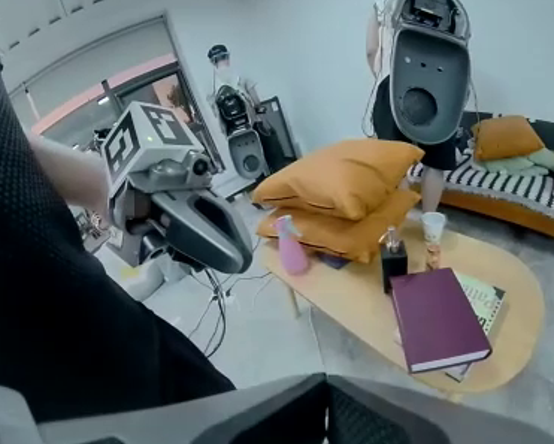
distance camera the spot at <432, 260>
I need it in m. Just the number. 0.496
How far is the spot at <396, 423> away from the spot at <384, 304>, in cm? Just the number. 52.7
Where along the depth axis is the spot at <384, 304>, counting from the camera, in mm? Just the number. 502
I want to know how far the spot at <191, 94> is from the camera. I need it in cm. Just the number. 288.3
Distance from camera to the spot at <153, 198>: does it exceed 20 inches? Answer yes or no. no
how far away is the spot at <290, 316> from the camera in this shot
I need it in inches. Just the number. 45.8
